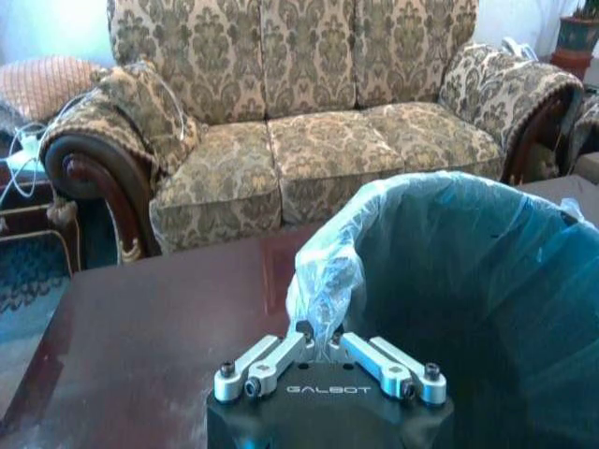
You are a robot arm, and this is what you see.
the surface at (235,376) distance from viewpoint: 12.8 centimeters.
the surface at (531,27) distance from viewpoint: 225.7 centimeters.
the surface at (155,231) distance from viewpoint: 124.5 centimeters.
